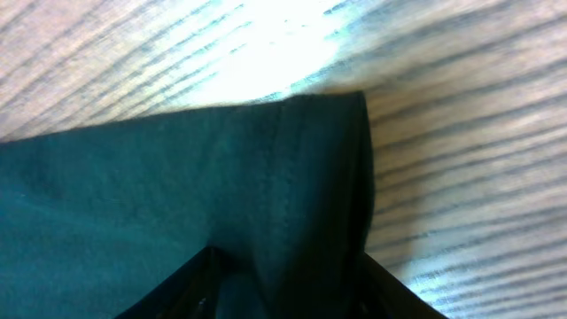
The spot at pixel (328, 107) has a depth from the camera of 8 centimeters.
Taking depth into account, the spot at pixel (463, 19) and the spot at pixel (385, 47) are 2 centimeters apart.
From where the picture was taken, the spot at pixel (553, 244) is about 8 centimeters away.
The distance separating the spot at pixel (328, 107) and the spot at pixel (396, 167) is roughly 3 centimeters.
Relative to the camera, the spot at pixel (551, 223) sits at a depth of 8 centimeters.
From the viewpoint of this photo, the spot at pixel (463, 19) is 8 centimeters away.
